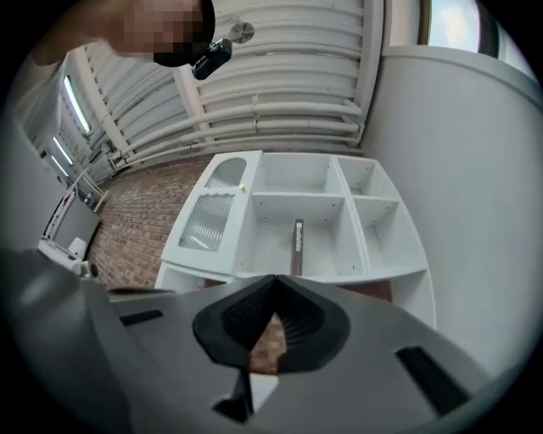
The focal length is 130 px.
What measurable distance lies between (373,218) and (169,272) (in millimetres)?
964

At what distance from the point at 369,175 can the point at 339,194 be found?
0.417m

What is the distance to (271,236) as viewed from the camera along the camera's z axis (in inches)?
26.75

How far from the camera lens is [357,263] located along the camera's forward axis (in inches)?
14.25

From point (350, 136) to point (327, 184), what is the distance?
86.6cm

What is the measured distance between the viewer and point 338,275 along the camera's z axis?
1.695 ft

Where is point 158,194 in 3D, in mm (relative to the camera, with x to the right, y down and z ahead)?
(-1254, -219, 1105)

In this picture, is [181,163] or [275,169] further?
[181,163]

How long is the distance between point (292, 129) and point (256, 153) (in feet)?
2.515

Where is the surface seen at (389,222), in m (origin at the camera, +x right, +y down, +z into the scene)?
(0.577, 0.039, 0.515)

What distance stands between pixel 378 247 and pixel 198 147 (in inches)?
82.66

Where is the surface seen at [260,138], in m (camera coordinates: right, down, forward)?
(-0.145, -0.806, 1.234)

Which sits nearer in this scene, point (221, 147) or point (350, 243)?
point (350, 243)

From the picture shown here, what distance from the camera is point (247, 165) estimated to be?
0.614 meters

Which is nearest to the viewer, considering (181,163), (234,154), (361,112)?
(234,154)

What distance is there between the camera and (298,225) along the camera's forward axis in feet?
1.701

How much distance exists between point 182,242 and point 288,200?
45.0cm

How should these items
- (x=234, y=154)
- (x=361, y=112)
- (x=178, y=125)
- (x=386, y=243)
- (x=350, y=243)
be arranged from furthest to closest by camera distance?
(x=178, y=125) > (x=361, y=112) > (x=234, y=154) > (x=386, y=243) > (x=350, y=243)

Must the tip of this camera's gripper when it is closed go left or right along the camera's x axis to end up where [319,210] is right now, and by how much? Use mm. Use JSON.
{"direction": "right", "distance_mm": 218}

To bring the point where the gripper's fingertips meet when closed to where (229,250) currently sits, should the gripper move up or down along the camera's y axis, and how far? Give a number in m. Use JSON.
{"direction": "down", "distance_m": 0.057}

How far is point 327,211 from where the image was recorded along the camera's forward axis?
0.573 meters

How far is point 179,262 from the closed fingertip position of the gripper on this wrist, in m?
0.416

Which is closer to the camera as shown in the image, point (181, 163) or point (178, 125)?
point (178, 125)

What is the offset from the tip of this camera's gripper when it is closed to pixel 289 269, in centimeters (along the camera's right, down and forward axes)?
(8.2, 20.4, 46.9)

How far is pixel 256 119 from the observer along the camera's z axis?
1.090m

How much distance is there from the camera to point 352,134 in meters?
1.062

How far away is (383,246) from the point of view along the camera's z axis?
53.9 cm
